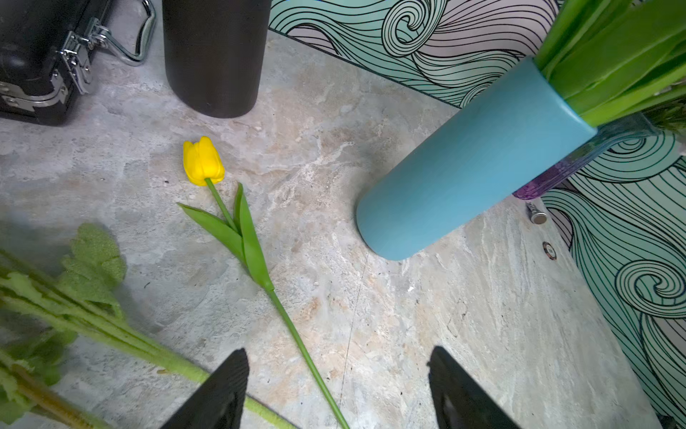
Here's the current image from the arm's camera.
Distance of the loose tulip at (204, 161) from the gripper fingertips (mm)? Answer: about 223 millimetres
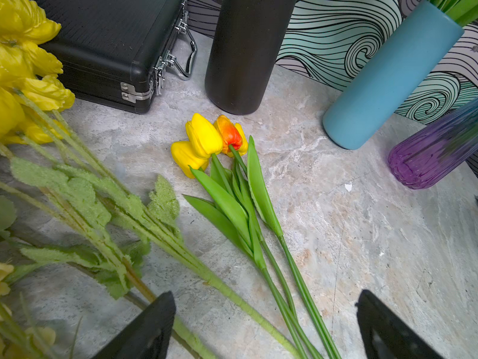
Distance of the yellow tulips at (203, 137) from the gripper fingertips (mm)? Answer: about 170 millimetres
